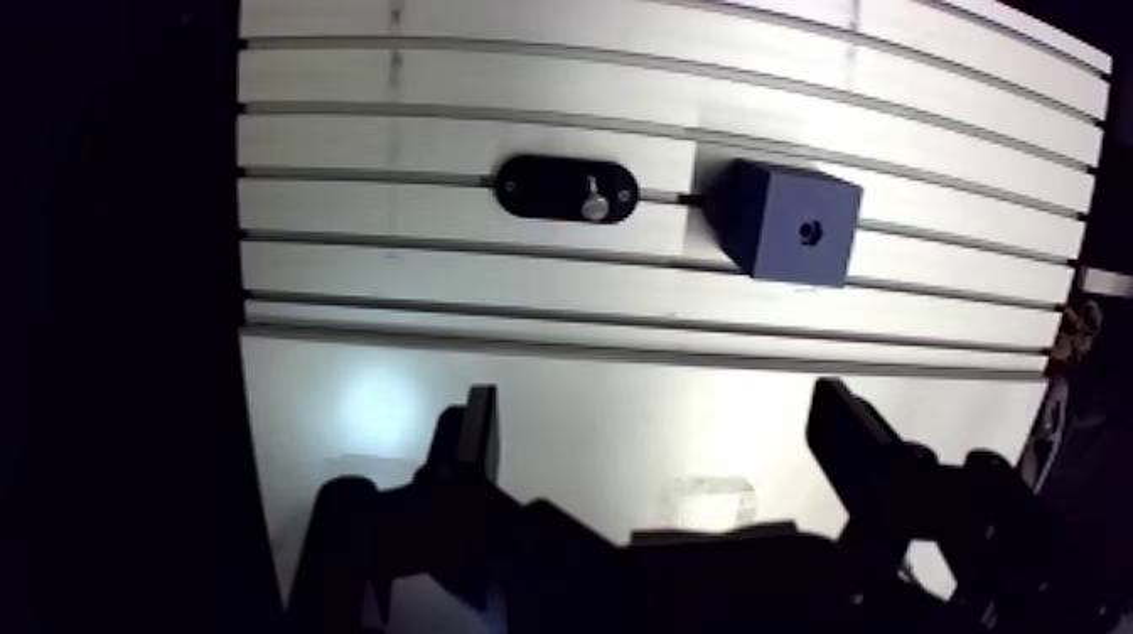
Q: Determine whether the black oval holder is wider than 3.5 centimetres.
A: Yes.
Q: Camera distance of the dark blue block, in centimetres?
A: That's 41.1 centimetres.
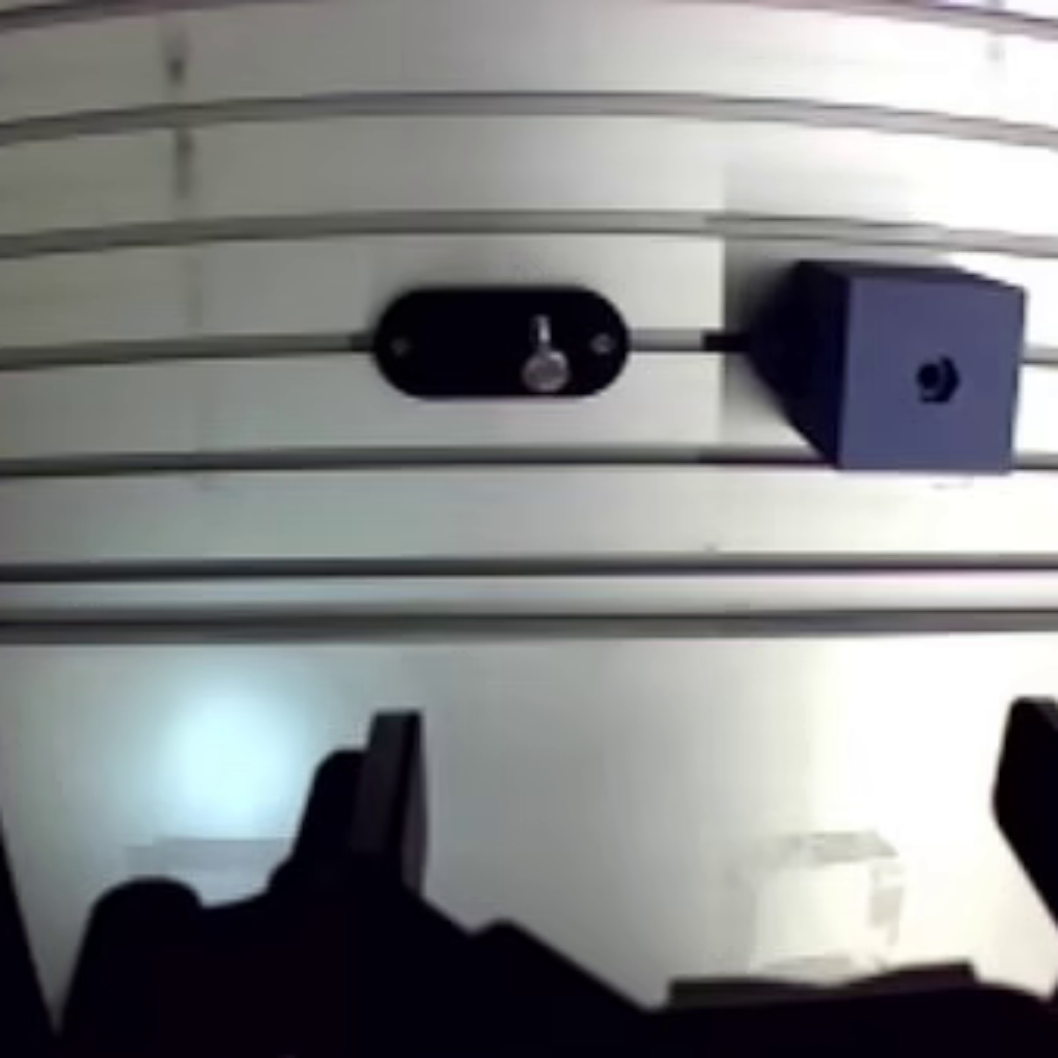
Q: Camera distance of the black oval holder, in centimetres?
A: That's 47.8 centimetres.
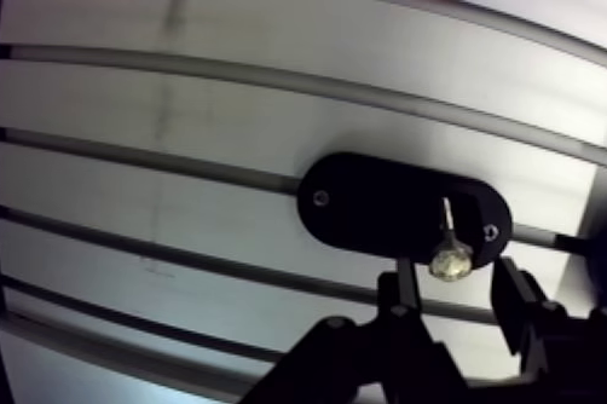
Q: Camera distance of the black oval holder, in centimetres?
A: That's 21.3 centimetres.
